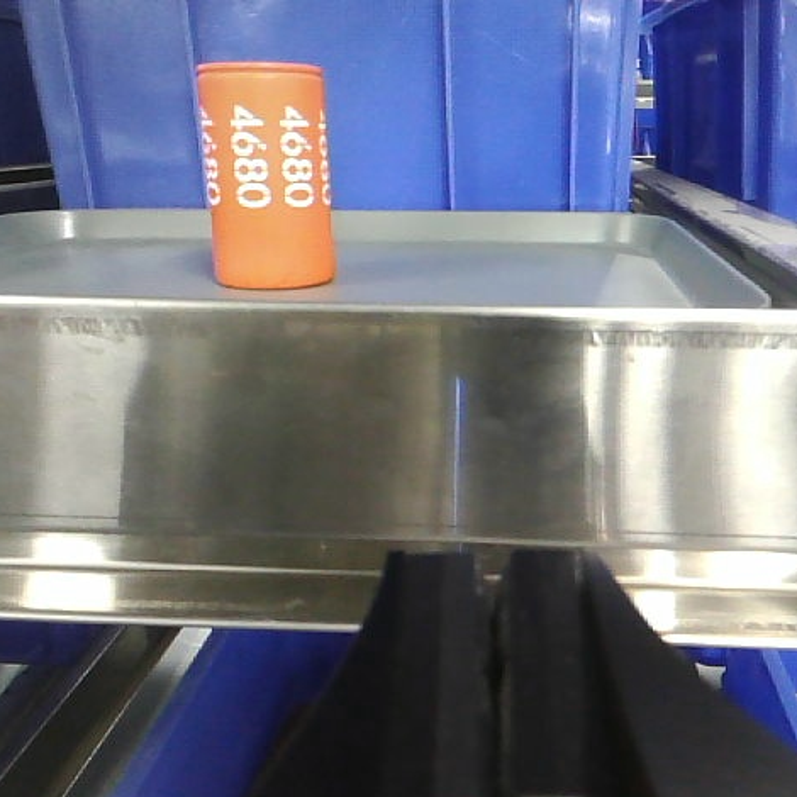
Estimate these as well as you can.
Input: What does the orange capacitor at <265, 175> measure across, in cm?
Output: 4.5 cm.
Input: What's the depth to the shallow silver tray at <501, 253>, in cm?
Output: 41.6 cm.
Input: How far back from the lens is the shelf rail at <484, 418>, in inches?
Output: 8.1 in.
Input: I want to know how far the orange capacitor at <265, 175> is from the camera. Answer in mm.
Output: 305 mm.
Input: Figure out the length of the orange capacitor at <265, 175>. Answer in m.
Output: 0.082 m.
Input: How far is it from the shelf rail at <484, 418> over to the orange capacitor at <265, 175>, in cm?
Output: 15.2 cm.
